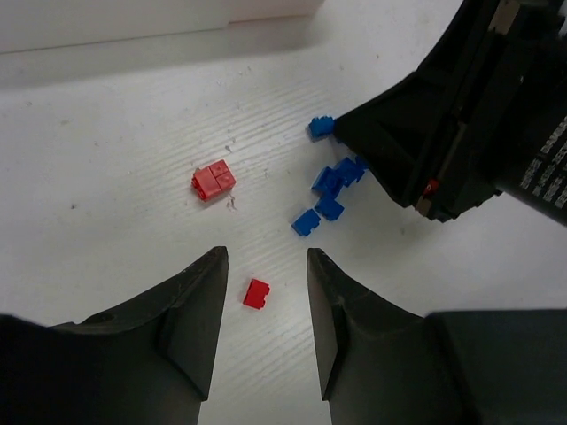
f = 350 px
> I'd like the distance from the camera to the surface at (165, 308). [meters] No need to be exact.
0.08
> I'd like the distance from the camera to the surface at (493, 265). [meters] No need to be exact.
0.26
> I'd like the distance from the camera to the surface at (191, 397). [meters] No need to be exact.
0.10
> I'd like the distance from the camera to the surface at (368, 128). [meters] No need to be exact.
0.20
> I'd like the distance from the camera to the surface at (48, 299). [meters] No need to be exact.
0.18
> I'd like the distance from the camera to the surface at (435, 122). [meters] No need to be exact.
0.15
